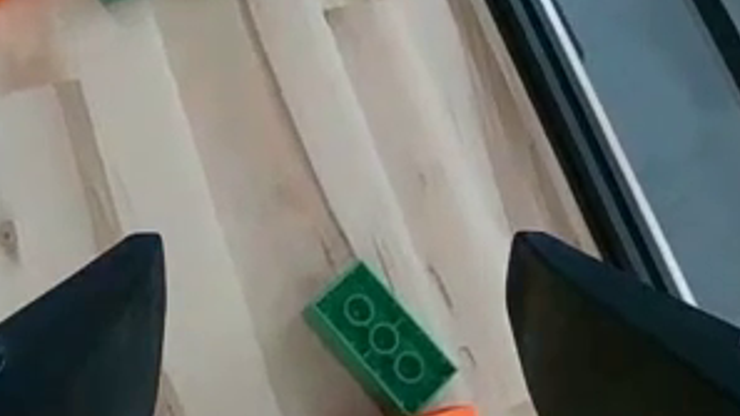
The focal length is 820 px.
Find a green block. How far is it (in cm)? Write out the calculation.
Pixel: (387, 335)
Edges: (330, 286), (431, 400)
Span in pixels = sqrt((431 - 330)**2 + (400 - 286)**2) = 152 px
Physical span ~ 6.5 cm
Depth = focal length * physical span / span in pixels = 820 * 6.5 / 152 = 35.1 cm
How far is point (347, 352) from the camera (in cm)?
34.9
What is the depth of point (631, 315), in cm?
8.0
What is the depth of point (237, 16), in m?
0.419
